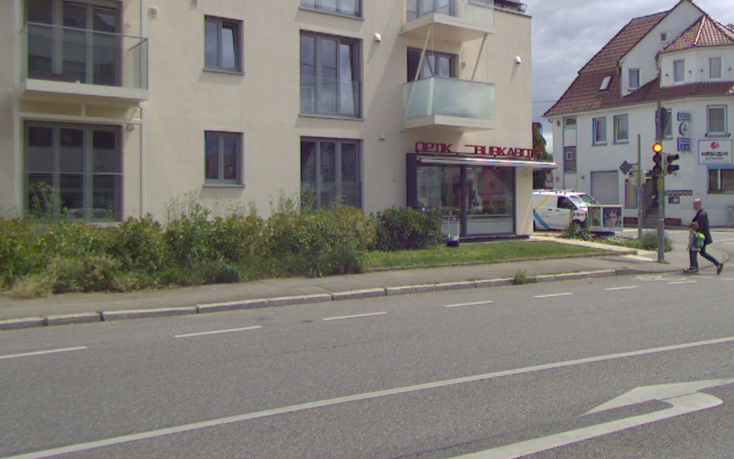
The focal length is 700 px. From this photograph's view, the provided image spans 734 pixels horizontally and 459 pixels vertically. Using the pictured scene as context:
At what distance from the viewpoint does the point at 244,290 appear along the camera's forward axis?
1116 centimetres

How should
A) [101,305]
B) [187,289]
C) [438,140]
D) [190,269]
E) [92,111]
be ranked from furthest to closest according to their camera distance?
[438,140] → [92,111] → [190,269] → [187,289] → [101,305]

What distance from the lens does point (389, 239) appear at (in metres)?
18.5

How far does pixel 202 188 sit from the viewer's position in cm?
1730

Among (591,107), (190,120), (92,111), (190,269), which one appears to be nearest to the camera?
(190,269)

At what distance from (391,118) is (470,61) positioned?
11.9 feet

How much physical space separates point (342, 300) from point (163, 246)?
3.58m

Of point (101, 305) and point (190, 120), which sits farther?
point (190, 120)

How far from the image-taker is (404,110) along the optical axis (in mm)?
20386

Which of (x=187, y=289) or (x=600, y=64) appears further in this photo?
(x=600, y=64)

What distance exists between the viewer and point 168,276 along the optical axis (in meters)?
12.2

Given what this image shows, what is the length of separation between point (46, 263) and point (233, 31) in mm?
8773

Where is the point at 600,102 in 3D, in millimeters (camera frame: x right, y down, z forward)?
(15214, -7917, 44590)

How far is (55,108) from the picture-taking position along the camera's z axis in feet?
50.6

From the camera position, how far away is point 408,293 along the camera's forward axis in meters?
11.7

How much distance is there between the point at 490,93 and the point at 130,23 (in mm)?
11516

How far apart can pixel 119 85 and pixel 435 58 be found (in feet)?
33.6

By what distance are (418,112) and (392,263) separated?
6327 millimetres

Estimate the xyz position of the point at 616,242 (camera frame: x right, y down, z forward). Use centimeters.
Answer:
(779, 38, 2154)

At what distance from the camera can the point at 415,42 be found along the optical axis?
68.5 feet

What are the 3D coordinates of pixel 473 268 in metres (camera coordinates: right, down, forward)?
(2.20, 0.76, 14.35)

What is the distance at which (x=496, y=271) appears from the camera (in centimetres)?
1398
